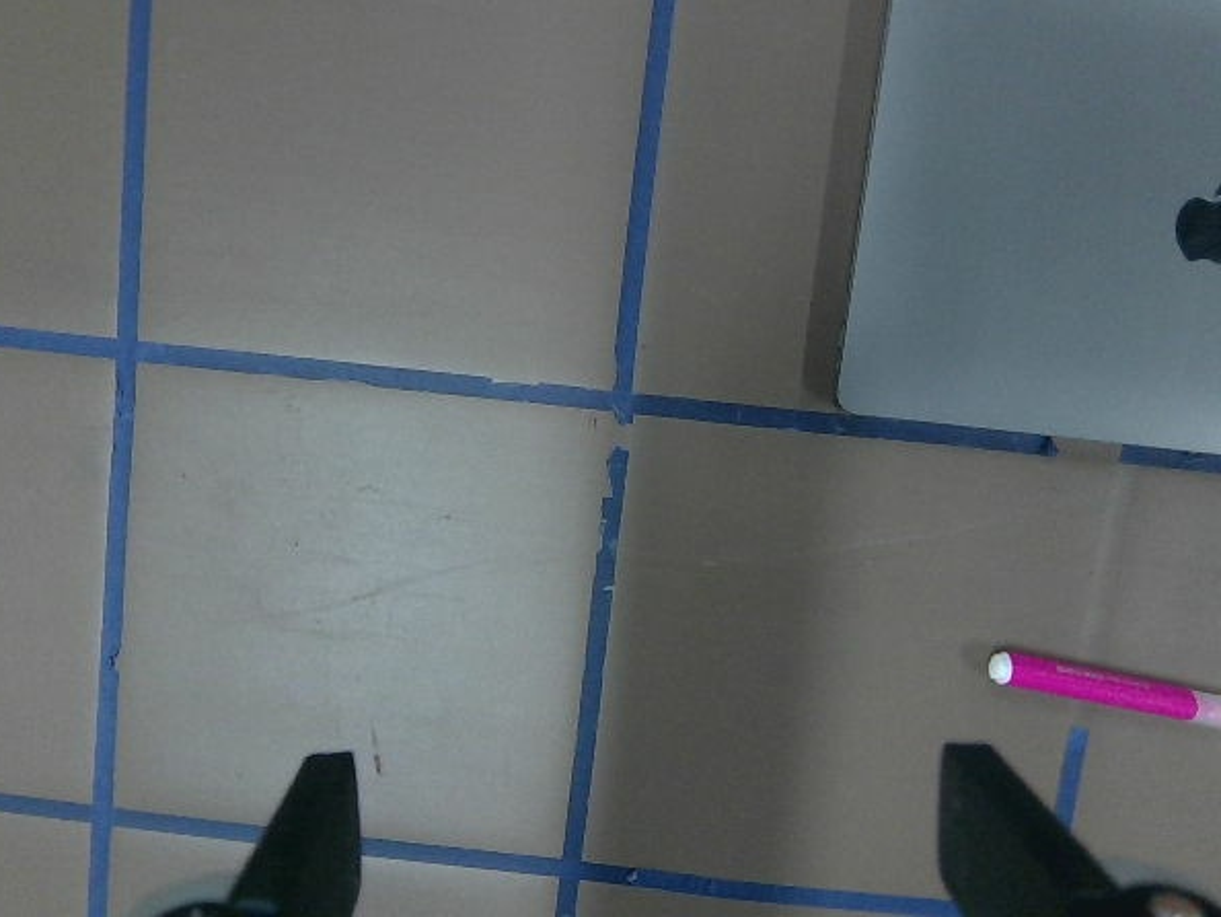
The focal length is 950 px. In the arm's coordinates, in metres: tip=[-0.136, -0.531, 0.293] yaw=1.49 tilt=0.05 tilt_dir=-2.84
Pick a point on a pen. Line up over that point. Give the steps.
Pen: pixel (1012, 669)
Spot straight below the gripper: (610, 502)
Error right in the image ≈ 0.191 m
Error up in the image ≈ -0.082 m
Image right, in the arm's axes = (cos(yaw), sin(yaw)) = (cos(1.49), sin(1.49)) = (0.081, 0.997)
Image up, in the arm's axes = (-sin(yaw), cos(yaw)) = (-0.997, 0.081)
Move = error right · image right + error up · image up = 0.191 · (0.081, 0.997) + (-0.082) · (-0.997, 0.081) = (0.097, 0.184) m
Goal = tip + move = (-0.136, -0.531) + (0.097, 0.184) = (-0.039, -0.347) m
Length of the move = √(0.097² + 0.184²) = 0.208 m
Lined up before the move (within 0.02 m)? 0.208 ≥ 0.02, so no
